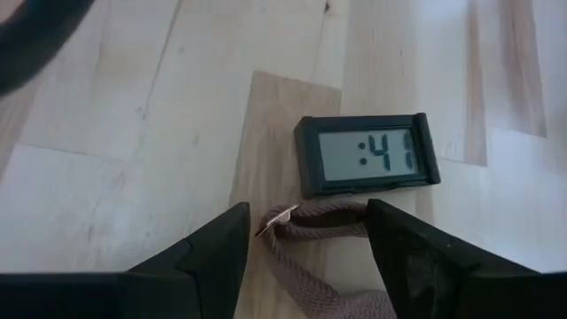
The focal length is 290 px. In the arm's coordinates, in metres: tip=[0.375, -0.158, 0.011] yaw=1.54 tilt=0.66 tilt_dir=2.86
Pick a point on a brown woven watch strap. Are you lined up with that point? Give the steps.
Brown woven watch strap: pixel (328, 222)
Going straight down, the gripper lands at: (304, 215)
Offset right in the picture: about 0.011 m
Offset up in the picture: about -0.003 m
Picture right, in the arm's axes = (cos(yaw), sin(yaw)) = (cos(1.54), sin(1.54)) = (0.031, 1.000)
Picture up, in the arm's axes = (-sin(yaw), cos(yaw)) = (-1.000, 0.031)
Move = offset right * picture right + offset up * picture up = 0.011 * (0.031, 1.000) + (-0.003) * (-1.000, 0.031) = (0.003, 0.011) m
New position = tip + move = (0.375, -0.158) + (0.003, 0.011) = (0.378, -0.147) m
Distance to move = sqrt(0.003^2 + 0.011^2) = 0.011 m
Lined up (within 0.02 m)? 0.011 < 0.02, so yes
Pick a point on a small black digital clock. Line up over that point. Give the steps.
Small black digital clock: pixel (368, 154)
Going straight down, the gripper lands at: (304, 215)
Offset right in the picture: about 0.029 m
Offset up in the picture: about 0.027 m
Picture right, in the arm's axes = (cos(yaw), sin(yaw)) = (cos(1.54), sin(1.54)) = (0.031, 1.000)
Picture up, in the arm's axes = (-sin(yaw), cos(yaw)) = (-1.000, 0.031)
Move = offset right * picture right + offset up * picture up = 0.029 * (0.031, 1.000) + 0.027 * (-1.000, 0.031) = (-0.026, 0.030) m
New position = tip + move = (0.375, -0.158) + (-0.026, 0.030) = (0.349, -0.128) m
Distance to move = sqrt((-0.026)^2 + 0.030^2) = 0.040 m
Lined up before the move (within 0.02 m)? 0.040 >= 0.02, so no
